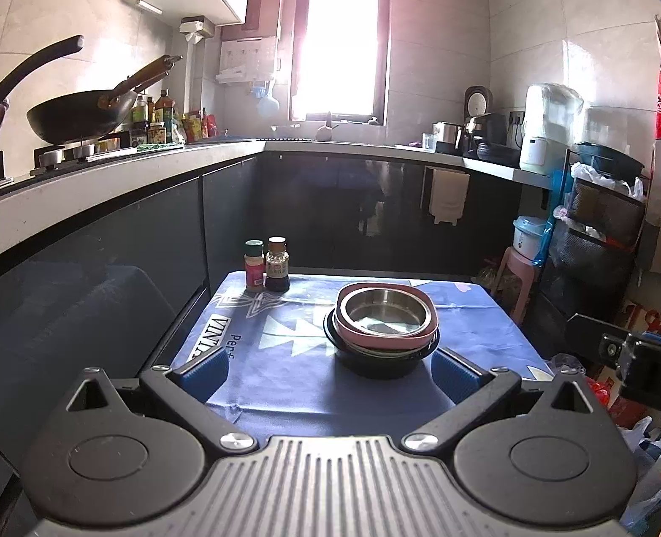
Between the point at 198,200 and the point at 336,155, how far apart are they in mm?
922

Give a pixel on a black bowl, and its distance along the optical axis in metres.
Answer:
(380, 364), 0.385 metres

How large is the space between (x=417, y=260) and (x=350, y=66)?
1.39 meters

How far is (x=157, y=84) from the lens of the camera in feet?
4.08

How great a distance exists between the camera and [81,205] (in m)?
0.30

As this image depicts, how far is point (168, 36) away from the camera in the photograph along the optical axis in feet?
3.86

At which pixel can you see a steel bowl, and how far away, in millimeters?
(385, 313), 464 millimeters

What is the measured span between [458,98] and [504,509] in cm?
234.7

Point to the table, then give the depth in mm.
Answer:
(285, 372), 407 mm

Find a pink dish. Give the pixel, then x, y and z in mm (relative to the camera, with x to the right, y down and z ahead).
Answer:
(387,337), at (68, 82, 367)

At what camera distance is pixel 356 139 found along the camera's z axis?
6.402 ft

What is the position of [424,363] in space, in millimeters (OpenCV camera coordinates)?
(139, 139, 440)

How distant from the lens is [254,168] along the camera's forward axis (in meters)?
1.32

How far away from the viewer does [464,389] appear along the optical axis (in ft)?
0.36

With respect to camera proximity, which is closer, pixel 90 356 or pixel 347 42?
pixel 90 356

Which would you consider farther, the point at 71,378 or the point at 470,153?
the point at 470,153

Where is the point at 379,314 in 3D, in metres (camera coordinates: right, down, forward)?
(0.073, 0.068, 0.462)

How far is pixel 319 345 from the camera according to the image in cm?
47.0

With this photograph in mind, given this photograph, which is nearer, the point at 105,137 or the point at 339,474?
the point at 339,474

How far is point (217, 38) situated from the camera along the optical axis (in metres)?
1.47

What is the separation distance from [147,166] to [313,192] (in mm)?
1161
